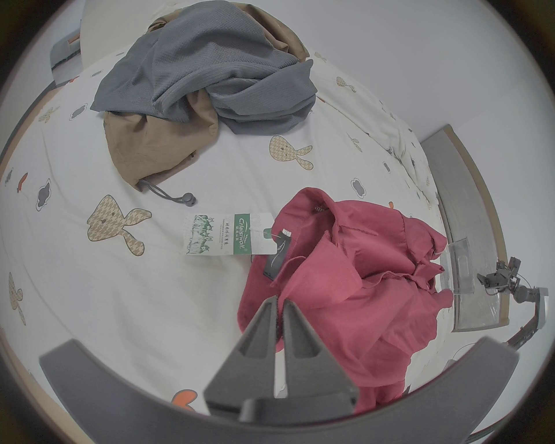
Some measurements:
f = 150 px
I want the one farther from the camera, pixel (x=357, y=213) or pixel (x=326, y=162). Pixel (x=326, y=162).
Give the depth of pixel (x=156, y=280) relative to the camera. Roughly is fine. 0.11 metres.
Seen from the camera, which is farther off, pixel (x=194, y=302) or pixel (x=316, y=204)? Pixel (x=316, y=204).
